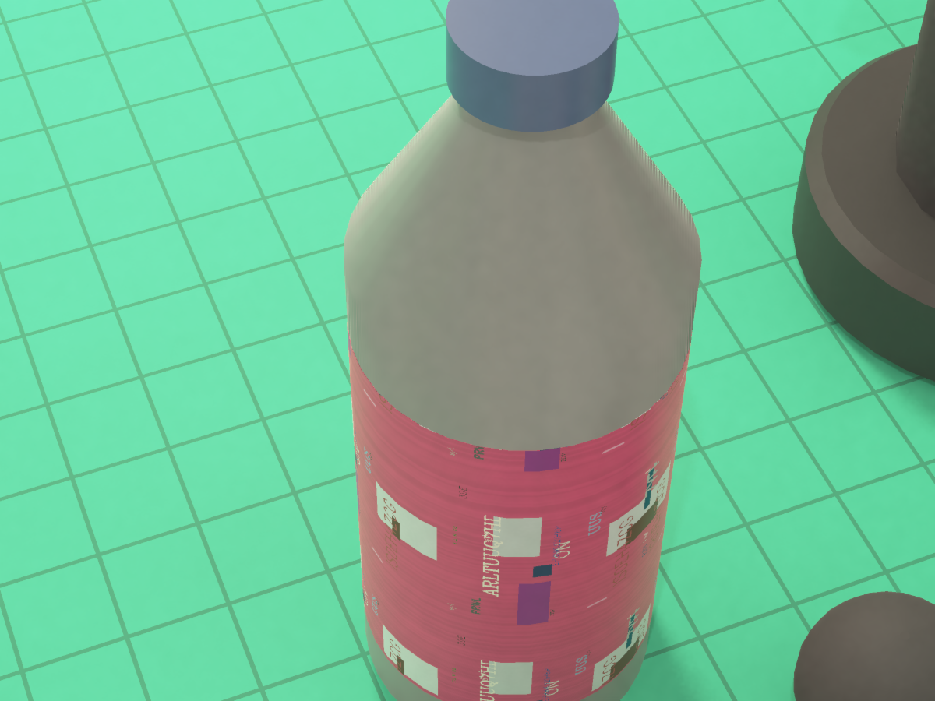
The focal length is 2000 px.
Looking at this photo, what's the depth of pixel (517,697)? about 453 millimetres
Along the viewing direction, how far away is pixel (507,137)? about 350 millimetres
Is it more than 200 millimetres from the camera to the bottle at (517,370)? yes
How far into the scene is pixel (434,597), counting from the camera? about 430 millimetres
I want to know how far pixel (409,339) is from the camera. about 372 millimetres
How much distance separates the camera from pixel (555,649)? about 440 millimetres
